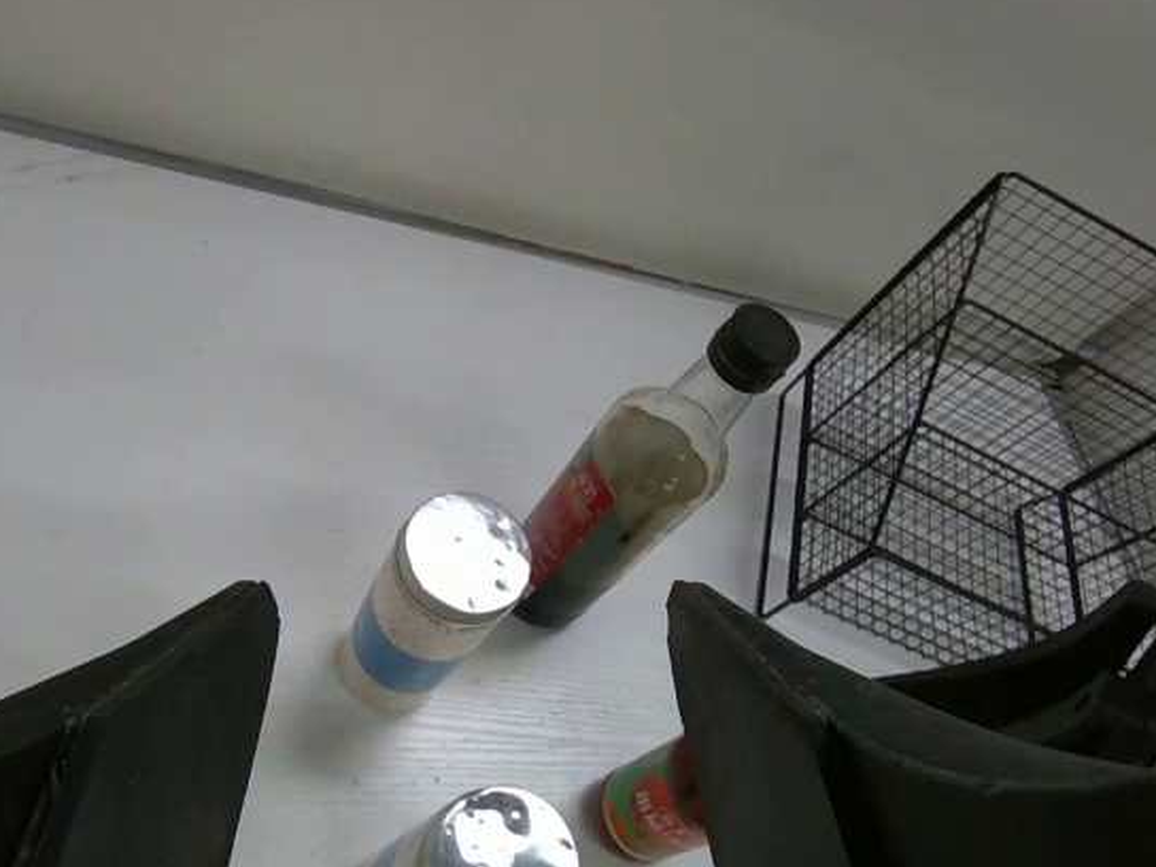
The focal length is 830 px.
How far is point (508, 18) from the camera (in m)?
0.532
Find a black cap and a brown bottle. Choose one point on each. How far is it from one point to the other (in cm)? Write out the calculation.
Black cap: pixel (755, 345), depth ≈ 31.7 cm
Brown bottle: pixel (651, 464), depth ≈ 37.5 cm
Offset across the image ≈ 5.2 cm
Depth offset = 37.5 - 31.7 = 5.8 cm
Straight-line distance = √(offset across the image² + depth offset²) = √(5.2² + 5.8²) = 7.8 cm
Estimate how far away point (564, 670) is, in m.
0.497
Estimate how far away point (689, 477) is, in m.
0.378
